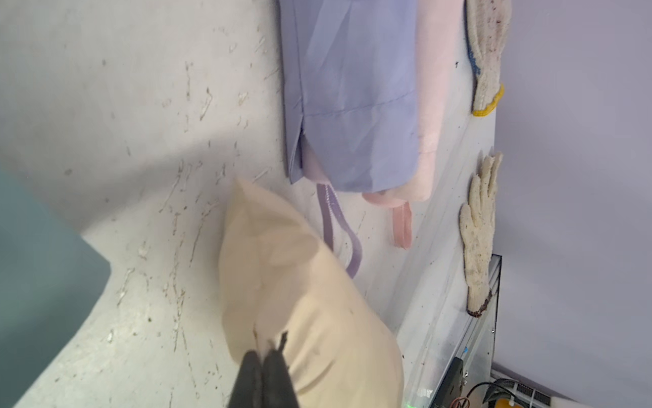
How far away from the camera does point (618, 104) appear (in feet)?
1.576

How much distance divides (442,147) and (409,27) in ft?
0.702

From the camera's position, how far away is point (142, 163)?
10.9 centimetres

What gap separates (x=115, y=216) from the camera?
0.105m

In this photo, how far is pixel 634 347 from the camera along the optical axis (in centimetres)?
63.7

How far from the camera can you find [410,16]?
150mm

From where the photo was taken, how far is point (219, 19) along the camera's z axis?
122 mm

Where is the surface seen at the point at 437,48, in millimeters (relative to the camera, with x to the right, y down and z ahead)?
(55, -76, 183)

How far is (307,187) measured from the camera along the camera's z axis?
0.189 metres

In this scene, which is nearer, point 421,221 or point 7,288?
point 7,288

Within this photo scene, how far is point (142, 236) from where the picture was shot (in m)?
0.115

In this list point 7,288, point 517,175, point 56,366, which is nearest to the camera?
point 7,288

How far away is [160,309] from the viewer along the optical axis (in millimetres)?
127

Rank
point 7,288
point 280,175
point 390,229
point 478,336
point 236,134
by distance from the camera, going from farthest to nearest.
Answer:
point 478,336 > point 390,229 > point 280,175 > point 236,134 > point 7,288

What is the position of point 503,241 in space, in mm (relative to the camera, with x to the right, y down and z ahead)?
(299, 57, 663)

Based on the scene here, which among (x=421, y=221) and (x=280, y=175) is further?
(x=421, y=221)

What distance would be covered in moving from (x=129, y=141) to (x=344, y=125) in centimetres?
8.6

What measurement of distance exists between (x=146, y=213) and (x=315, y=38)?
9.1cm

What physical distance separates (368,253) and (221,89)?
0.170 meters

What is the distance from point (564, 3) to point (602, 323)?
47.1 cm

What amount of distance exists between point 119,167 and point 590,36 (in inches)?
21.60

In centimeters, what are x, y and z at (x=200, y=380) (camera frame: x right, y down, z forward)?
(-5.8, 7.4, 15.1)

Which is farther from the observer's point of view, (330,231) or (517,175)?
(517,175)
